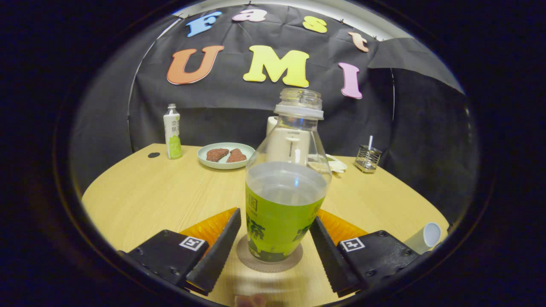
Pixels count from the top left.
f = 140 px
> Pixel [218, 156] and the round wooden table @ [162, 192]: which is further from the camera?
pixel [218, 156]
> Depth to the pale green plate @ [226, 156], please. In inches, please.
roughly 19.2 inches
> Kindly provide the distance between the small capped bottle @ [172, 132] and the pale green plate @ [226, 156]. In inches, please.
roughly 9.2 inches
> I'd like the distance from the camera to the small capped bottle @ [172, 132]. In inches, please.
roughly 14.5 inches
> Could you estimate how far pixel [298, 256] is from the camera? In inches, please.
roughly 5.6 inches
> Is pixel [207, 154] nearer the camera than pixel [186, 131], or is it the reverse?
pixel [207, 154]
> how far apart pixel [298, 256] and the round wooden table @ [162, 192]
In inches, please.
roughly 13.2 inches
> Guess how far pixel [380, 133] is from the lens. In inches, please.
roughly 30.3 inches
